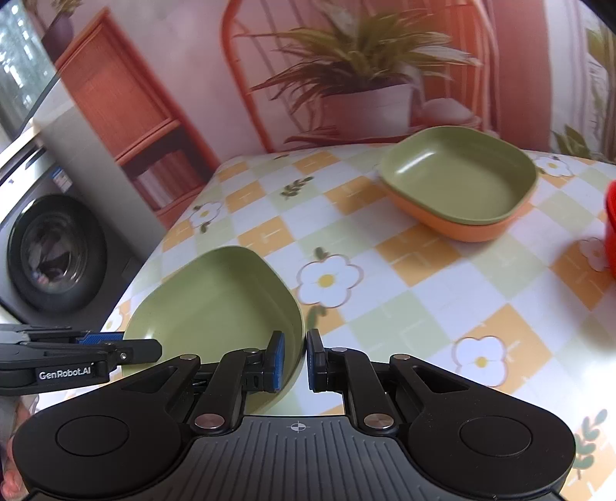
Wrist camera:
### How far do you reckon the stacked dishes near (459, 184) is from the green plate near (215, 305)? Roughly is fine. Answer in a sentence.
A straight line from the stacked dishes near (459, 184) to the green plate near (215, 305) would be 26 cm long.

### Which is further off, the spot at pixel (307, 424) or the green plate near (215, 305)? Answer in a sentence.
For the spot at pixel (307, 424) versus the green plate near (215, 305), the deeper object is the green plate near (215, 305).

### How far off is the stacked dishes near (459, 184) from whoever took this picture? Roughly is fine. Answer in a sentence.
By my estimate, the stacked dishes near (459, 184) are 25 cm from the camera.

